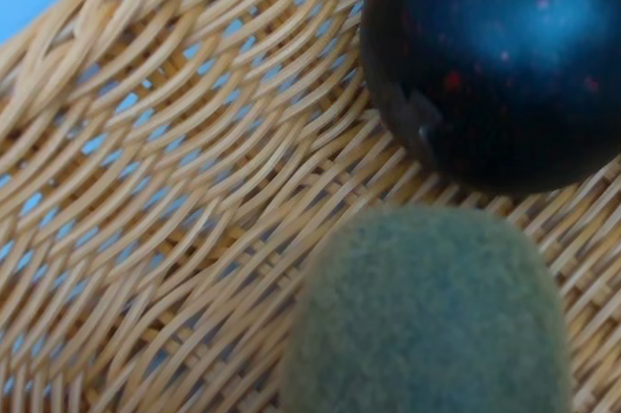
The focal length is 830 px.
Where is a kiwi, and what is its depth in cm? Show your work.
Location: (423, 386)
Edge pixels: (283, 384), (569, 384)
Apparent span = 569 - 283 = 286 px
True span ≈ 5.0 cm
Depth = focal length * true span / apparent span = 830 * 5.0 / 286 = 14.5 cm
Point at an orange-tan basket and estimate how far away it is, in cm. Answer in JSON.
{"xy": [151, 222], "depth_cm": 17.3}
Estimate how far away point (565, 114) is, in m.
0.150
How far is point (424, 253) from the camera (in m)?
0.141
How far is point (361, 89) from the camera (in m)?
0.197
